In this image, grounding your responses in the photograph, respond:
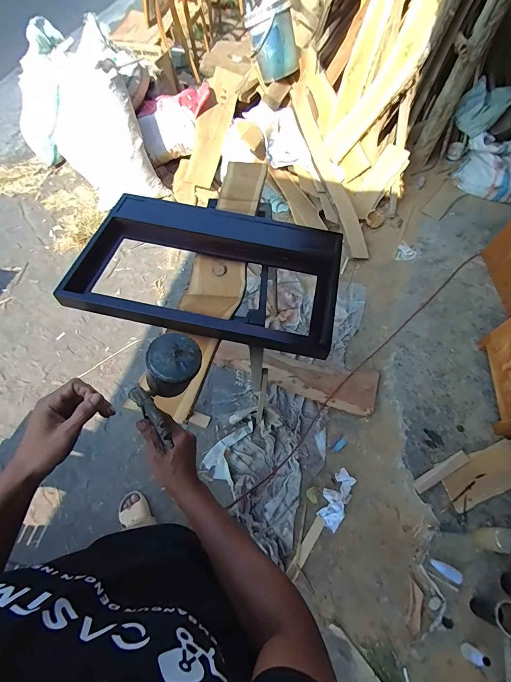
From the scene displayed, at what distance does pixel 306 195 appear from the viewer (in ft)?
6.682

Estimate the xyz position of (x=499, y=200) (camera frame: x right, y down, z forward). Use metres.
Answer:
(1.607, -0.924, 2.099)

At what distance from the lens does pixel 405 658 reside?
1062 mm

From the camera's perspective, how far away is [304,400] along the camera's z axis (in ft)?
5.153

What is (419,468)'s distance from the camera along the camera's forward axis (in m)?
1.348

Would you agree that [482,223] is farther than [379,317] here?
Yes

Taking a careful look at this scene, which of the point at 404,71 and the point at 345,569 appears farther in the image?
the point at 404,71

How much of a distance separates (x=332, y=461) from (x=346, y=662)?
2.147 ft

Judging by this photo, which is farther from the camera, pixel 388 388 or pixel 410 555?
pixel 388 388

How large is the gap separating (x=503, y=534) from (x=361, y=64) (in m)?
2.476

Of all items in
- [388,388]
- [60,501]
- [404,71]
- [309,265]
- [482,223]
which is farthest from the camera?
[482,223]

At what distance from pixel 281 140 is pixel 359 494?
2020 mm

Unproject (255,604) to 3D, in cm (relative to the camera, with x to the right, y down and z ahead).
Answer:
(0.0, 32.6, 39.5)

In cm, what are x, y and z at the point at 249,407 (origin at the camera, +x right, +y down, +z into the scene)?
(-2.9, 31.2, 150.7)

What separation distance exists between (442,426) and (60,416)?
1.506 m

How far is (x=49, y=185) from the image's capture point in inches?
87.91

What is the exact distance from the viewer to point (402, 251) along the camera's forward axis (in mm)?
2009

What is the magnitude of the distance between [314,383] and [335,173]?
142.4 cm

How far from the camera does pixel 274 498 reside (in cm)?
136.7

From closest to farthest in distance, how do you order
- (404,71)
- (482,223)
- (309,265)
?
1. (309,265)
2. (404,71)
3. (482,223)

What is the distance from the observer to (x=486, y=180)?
2108 millimetres

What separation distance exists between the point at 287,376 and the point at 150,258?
1.118m

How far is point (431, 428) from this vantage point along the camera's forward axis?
4.656 ft
